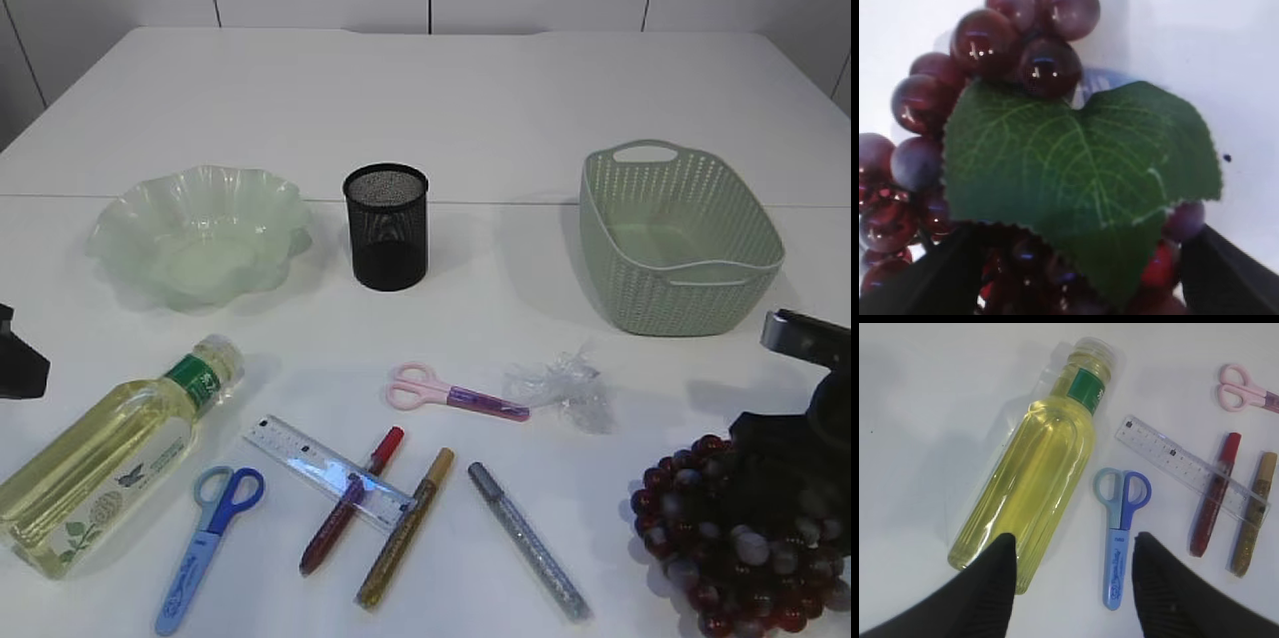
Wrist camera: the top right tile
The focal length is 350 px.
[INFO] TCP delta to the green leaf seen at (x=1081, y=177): 0.0cm right, 3.7cm up and 3.0cm back
